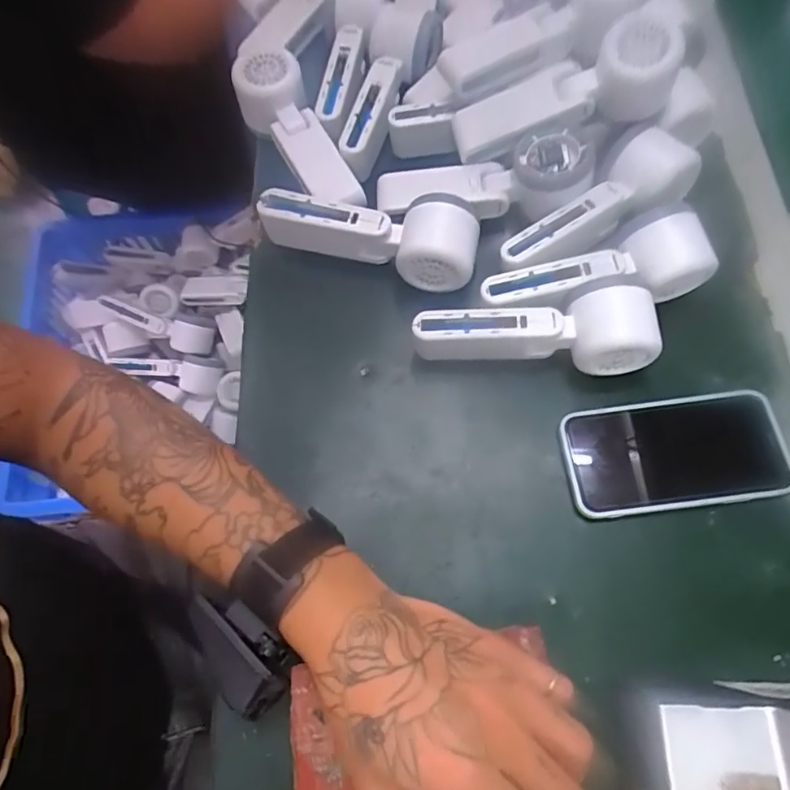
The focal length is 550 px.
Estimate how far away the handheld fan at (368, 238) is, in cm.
42.5
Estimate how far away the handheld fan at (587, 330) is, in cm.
38.4
